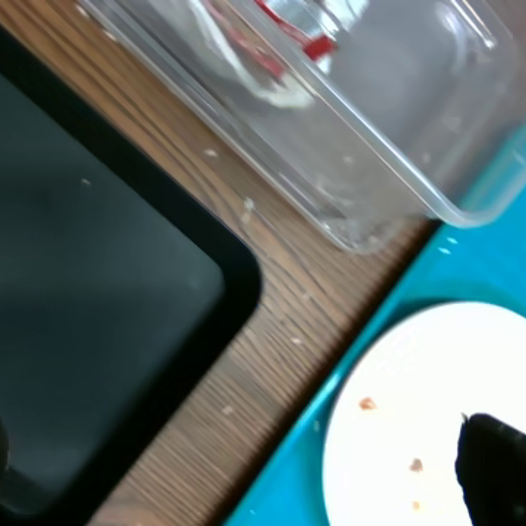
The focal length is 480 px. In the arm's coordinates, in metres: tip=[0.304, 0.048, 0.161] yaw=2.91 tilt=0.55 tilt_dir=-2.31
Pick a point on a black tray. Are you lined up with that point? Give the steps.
Black tray: at (3, 271)
Where the gripper would land: (142, 331)
Gap right in the image ≈ -0.069 m
Gap up in the image ≈ 0.032 m
Image right, in the arm's axes = (cos(yaw), sin(yaw)) = (cos(2.91), sin(2.91)) = (-0.973, 0.230)
Image up, in the arm's axes = (-sin(yaw), cos(yaw)) = (-0.230, -0.973)
Move = gap right × image right + gap up × image up = -0.069 × (-0.973, 0.230) + 0.032 × (-0.230, -0.973) = (0.060, -0.047) m
Goal = tip + move = (0.304, 0.048) + (0.060, -0.047) = (0.364, 0.001) m
Distance to move = √(0.060² + (-0.047)²) = 0.076 m
Lined up (within 0.02 m)? 0.076 ≥ 0.02, so no
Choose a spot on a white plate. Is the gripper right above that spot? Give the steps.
White plate: at (463, 360)
Where the gripper would land: (142, 331)
Gap right in the image ≈ 0.202 m
Gap up in the image ≈ -0.022 m
Image right, in the arm's axes = (cos(yaw), sin(yaw)) = (cos(2.91), sin(2.91)) = (-0.973, 0.230)
Image up, in the arm's axes = (-sin(yaw), cos(yaw)) = (-0.230, -0.973)
Move = gap right × image right + gap up × image up = 0.202 × (-0.973, 0.230) + (-0.022) × (-0.230, -0.973) = (-0.191, 0.068) m
Goal = tip + move = (0.304, 0.048) + (-0.191, 0.068) = (0.113, 0.116) m
Distance to move = √((-0.191)² + 0.068²) = 0.203 m
Lined up (within 0.02 m)? 0.203 ≥ 0.02, so no
